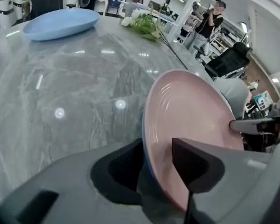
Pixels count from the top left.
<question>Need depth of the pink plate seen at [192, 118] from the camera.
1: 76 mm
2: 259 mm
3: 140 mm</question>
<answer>3</answer>
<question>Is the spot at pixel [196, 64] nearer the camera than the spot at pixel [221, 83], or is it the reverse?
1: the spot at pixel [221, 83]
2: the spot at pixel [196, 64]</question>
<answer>2</answer>
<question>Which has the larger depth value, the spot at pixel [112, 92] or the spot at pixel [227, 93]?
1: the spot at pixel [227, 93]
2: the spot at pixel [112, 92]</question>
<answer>1</answer>
